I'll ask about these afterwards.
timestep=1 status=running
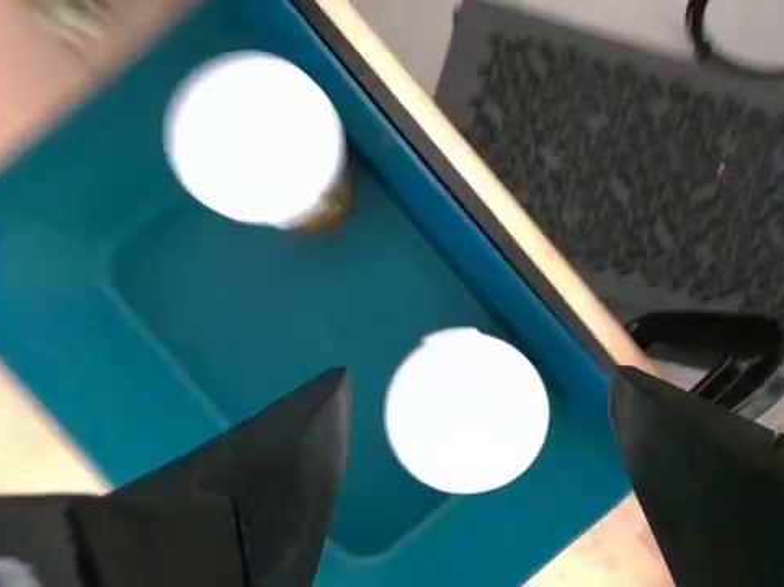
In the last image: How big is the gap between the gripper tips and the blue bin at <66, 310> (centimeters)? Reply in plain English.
Distance is 15.3 cm.
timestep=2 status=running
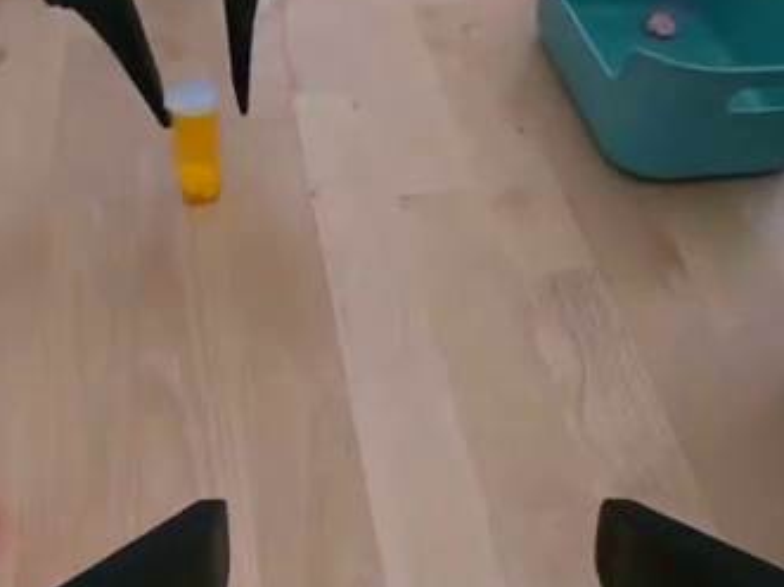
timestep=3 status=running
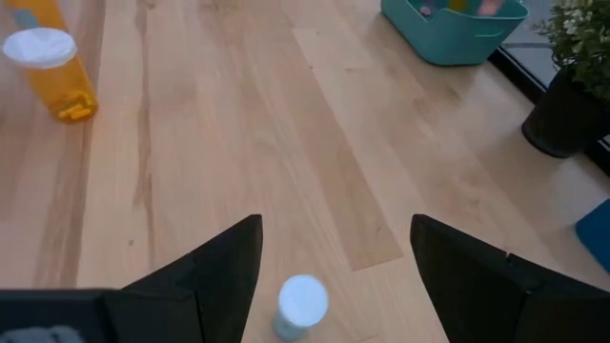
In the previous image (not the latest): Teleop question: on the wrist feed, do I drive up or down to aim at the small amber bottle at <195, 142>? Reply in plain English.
Up, in the camera frame.
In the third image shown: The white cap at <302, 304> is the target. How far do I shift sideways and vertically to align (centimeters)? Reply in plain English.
Just 1.3 cm left and 6.4 cm down.
